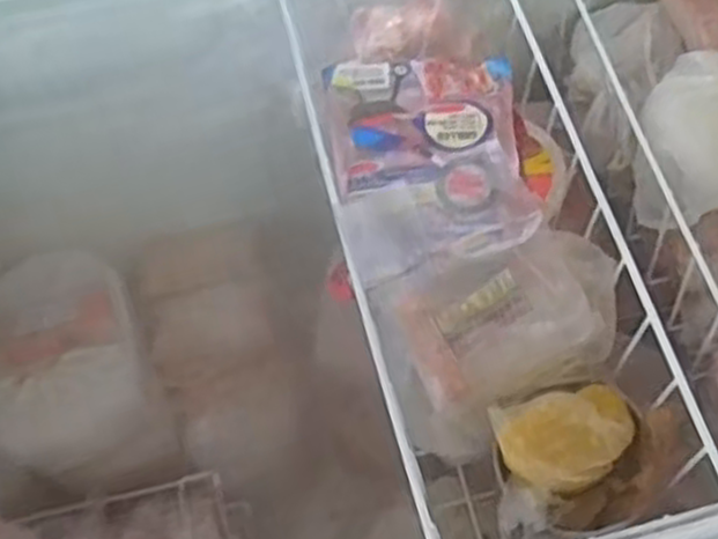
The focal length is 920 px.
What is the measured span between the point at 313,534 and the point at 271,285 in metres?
0.305

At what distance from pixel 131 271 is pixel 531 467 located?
0.588 metres

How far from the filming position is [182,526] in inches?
37.80

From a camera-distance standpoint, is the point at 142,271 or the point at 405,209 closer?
the point at 405,209

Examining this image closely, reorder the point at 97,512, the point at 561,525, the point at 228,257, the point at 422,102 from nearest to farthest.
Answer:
1. the point at 561,525
2. the point at 422,102
3. the point at 97,512
4. the point at 228,257

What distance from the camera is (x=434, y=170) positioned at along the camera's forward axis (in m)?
0.709

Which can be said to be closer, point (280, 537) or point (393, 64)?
point (393, 64)

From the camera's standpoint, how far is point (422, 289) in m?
0.665

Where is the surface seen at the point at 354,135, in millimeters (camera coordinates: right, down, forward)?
(-4, -107, 735)

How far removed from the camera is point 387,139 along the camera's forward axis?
0.726 m

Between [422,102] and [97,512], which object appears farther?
[97,512]

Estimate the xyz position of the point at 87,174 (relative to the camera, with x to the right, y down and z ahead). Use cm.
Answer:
(-28.9, -10.2, 99.3)

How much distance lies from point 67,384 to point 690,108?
0.691 meters

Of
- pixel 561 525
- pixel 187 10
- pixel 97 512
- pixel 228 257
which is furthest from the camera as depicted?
pixel 228 257

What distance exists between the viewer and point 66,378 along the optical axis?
3.290 feet

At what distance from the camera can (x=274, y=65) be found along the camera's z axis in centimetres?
91.4

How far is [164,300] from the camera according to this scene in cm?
107.7

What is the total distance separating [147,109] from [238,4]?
6.71 inches

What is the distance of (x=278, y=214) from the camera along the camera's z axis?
1060 mm

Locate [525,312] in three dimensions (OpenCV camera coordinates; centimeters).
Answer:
(12.1, 3.2, 66.3)

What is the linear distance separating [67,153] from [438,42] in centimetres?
41.9

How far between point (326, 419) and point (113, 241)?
1.064 ft

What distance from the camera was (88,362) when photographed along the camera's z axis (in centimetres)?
101.0
